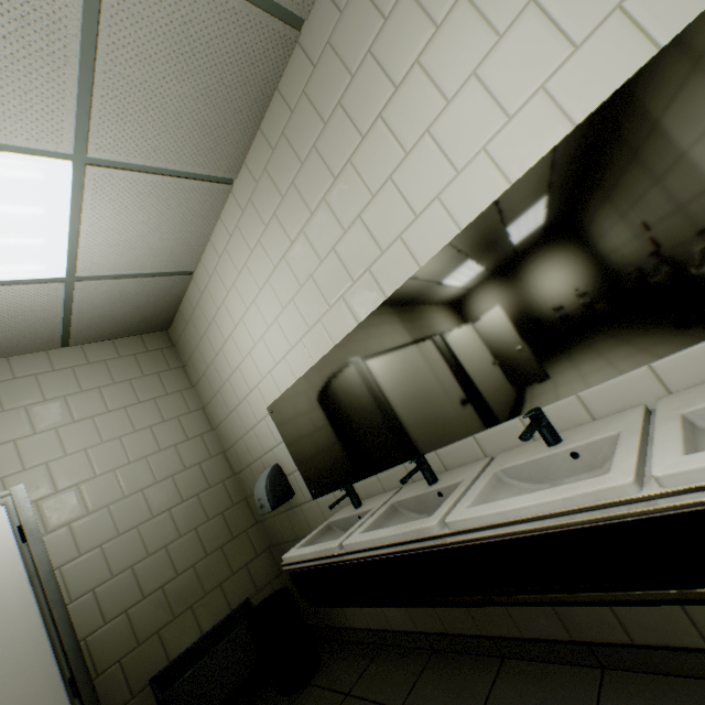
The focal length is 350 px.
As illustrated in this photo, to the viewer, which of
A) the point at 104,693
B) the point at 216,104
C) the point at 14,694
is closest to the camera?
the point at 14,694

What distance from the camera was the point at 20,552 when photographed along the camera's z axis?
5.22 ft

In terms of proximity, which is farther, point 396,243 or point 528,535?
point 396,243

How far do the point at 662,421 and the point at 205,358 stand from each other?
10.8ft

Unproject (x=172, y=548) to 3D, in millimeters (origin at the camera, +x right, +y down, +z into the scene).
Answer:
(-1481, 1608, 2898)

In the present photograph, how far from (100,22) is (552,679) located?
3.40 meters

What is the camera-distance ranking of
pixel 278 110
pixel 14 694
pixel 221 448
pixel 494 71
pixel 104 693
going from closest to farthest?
1. pixel 494 71
2. pixel 14 694
3. pixel 278 110
4. pixel 104 693
5. pixel 221 448

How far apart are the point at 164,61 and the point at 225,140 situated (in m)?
0.53

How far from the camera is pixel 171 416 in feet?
11.1

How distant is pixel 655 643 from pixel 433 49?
2.53m

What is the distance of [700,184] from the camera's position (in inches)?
40.9

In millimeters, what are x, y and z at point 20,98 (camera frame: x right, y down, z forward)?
(-1403, -1073, 1489)

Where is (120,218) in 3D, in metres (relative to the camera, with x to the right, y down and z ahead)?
(-1.48, -0.86, 2.26)

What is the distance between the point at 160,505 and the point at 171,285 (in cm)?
189

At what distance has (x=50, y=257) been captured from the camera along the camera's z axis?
88.2 inches

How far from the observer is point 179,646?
2633 mm

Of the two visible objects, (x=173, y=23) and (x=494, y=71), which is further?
(x=173, y=23)

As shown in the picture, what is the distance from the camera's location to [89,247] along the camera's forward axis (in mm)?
2328

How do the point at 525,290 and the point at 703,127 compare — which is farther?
the point at 525,290

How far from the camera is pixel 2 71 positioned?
139 cm

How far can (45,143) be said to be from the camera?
66.2 inches

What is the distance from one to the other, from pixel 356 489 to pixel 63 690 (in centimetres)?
160

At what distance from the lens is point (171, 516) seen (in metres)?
3.00
